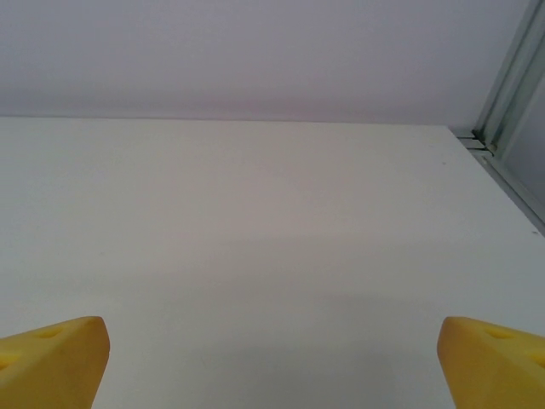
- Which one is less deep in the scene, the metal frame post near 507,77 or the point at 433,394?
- the point at 433,394
